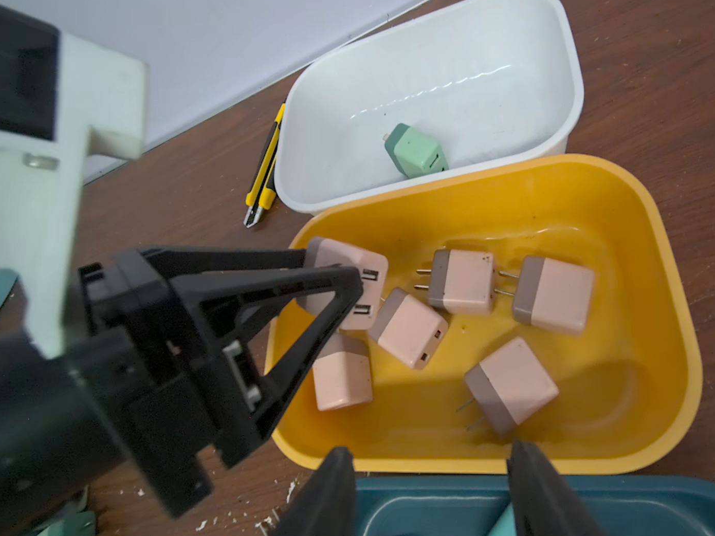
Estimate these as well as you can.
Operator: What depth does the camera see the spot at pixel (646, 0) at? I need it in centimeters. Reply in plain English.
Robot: Relative to the camera, the spot at pixel (646, 0) sits at a depth of 29.7 centimeters.
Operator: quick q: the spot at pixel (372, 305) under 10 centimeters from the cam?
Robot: no
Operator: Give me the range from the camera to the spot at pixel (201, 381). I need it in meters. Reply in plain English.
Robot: The depth of the spot at pixel (201, 381) is 0.139 meters.
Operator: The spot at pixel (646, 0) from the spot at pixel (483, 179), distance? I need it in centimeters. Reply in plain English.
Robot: The distance of the spot at pixel (646, 0) from the spot at pixel (483, 179) is about 29.2 centimeters.
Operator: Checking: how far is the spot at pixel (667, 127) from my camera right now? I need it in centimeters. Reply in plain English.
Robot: The estimated depth of the spot at pixel (667, 127) from the camera is 24.0 centimeters.
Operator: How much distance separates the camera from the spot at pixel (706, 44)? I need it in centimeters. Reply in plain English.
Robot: The estimated depth of the spot at pixel (706, 44) from the camera is 25.2 centimeters.
